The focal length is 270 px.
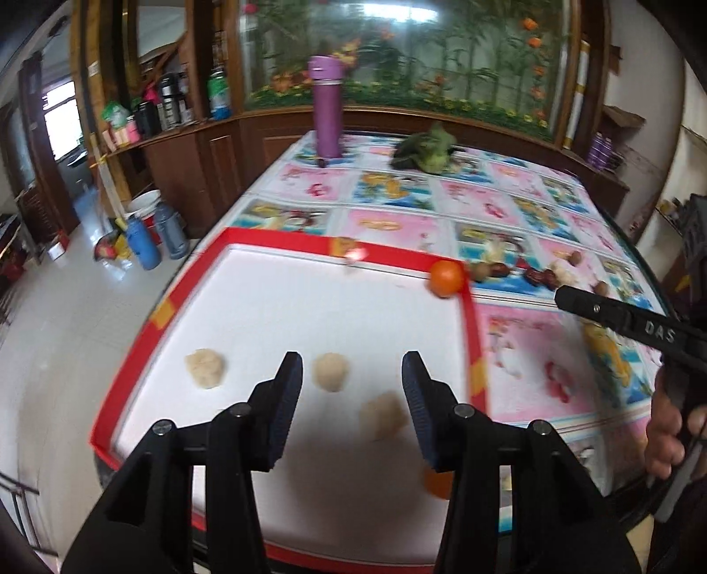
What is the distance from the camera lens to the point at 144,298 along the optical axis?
3.995 feet

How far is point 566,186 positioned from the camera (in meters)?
0.501

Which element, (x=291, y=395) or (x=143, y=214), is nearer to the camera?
(x=291, y=395)

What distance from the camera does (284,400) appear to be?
89 mm

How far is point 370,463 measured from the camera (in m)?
0.151

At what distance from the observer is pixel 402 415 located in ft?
0.574

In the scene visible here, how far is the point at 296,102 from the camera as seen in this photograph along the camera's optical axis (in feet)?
3.668

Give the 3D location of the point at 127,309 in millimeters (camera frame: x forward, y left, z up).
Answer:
(1158, 1267, -104)

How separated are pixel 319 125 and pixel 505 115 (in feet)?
4.027

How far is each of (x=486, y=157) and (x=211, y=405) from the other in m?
0.712

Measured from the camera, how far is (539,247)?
329 millimetres

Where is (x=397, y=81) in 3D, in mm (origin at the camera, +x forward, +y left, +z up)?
(1050, -235, 1051)

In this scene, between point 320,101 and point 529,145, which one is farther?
point 529,145

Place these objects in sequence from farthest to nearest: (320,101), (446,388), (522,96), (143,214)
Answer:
(143,214) → (522,96) → (320,101) → (446,388)

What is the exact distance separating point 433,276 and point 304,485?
0.204 metres

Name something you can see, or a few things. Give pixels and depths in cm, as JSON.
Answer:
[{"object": "orange", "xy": [447, 278], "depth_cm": 23.8}, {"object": "red-bordered white mat", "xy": [274, 309], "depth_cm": 23.4}]

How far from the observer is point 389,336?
22.2 cm

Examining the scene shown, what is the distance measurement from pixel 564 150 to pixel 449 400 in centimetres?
175.7
